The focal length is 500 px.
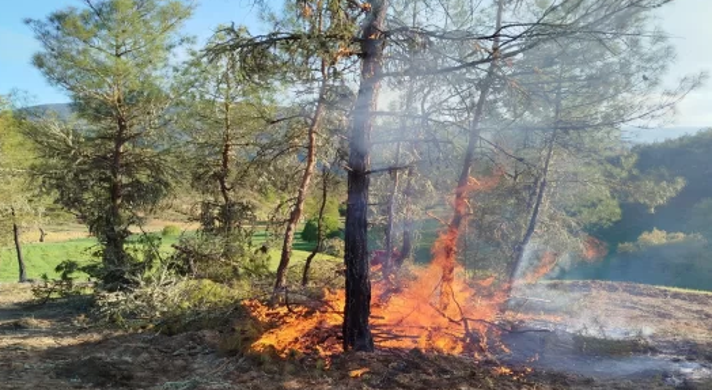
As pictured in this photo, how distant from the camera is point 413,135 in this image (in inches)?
325

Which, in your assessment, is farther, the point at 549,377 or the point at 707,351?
the point at 707,351

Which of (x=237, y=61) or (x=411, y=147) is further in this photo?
(x=411, y=147)

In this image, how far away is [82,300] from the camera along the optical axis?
42.9ft

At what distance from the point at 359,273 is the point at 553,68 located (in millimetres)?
4787

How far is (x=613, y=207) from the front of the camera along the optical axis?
55.6ft

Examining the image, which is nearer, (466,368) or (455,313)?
(466,368)

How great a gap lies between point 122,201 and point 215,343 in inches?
277

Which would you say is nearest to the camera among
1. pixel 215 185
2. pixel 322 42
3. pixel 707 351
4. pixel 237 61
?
pixel 322 42

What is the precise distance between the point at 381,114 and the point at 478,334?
4004 millimetres

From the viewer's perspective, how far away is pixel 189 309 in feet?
32.1

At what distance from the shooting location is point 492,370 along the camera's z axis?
6244mm

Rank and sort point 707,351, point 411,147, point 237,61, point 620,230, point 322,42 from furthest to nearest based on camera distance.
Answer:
point 620,230 → point 411,147 → point 707,351 → point 237,61 → point 322,42

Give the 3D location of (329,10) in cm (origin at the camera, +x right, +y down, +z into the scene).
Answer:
(-28, -202, 558)

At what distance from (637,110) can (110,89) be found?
1203cm

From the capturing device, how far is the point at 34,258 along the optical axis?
35470mm

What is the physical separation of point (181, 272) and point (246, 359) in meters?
6.59

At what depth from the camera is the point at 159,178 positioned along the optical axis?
13.0 metres

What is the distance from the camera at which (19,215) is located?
25.4 m

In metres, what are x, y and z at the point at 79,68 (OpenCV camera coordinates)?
(-6.28, -2.87, 11.91)

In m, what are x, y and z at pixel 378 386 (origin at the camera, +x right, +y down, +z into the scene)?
(0.25, 2.14, 5.56)

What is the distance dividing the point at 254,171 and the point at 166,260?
2.91 meters

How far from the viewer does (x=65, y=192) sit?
12622 mm
